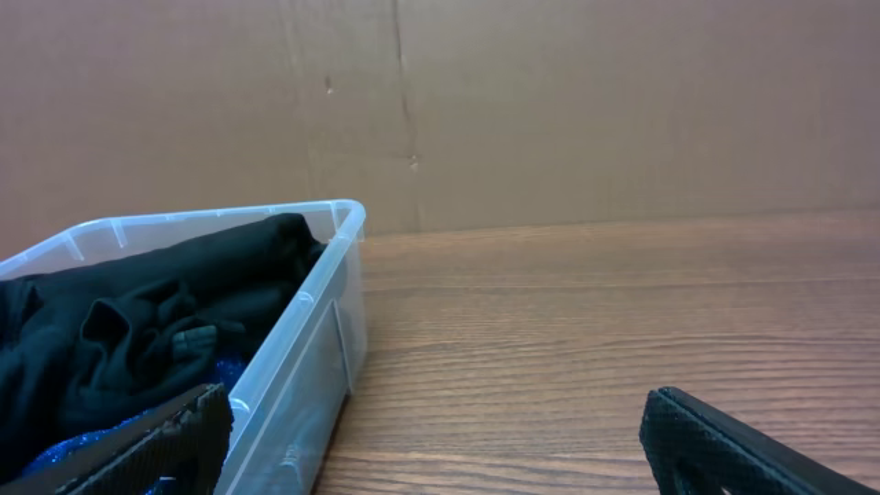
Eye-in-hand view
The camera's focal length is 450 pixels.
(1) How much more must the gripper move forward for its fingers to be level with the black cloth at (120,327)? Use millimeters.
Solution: Approximately 101 millimeters.
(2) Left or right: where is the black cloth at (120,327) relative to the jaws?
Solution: Left.
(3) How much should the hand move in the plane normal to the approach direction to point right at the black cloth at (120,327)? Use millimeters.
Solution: Left: 150 millimeters / down: 51 millimeters.
